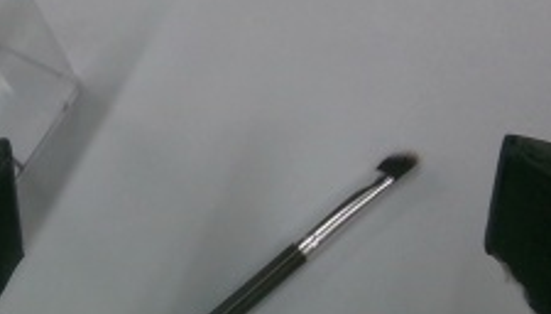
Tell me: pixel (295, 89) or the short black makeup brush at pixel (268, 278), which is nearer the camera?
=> short black makeup brush at pixel (268, 278)
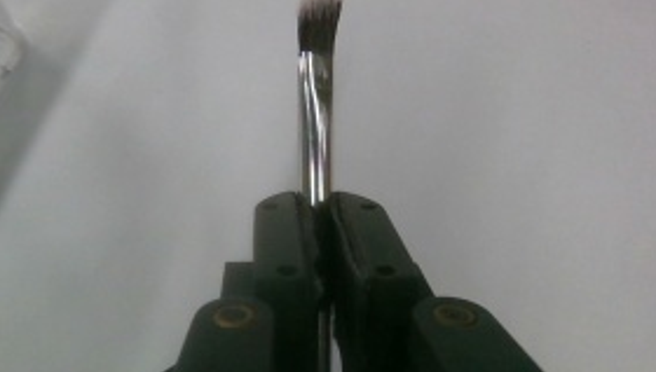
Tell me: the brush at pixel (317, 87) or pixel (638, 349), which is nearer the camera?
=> brush at pixel (317, 87)
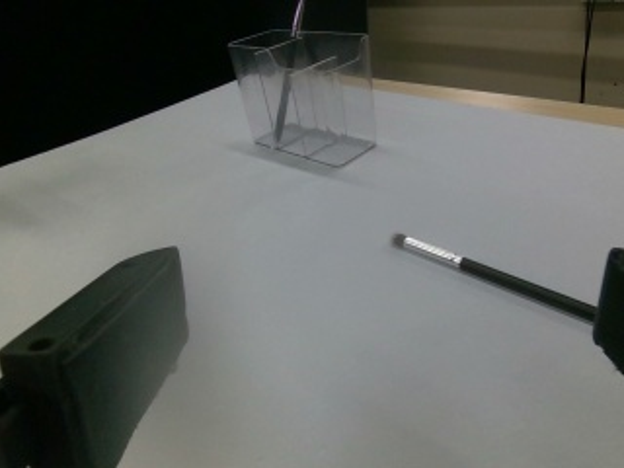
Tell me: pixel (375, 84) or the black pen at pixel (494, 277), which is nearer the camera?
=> black pen at pixel (494, 277)
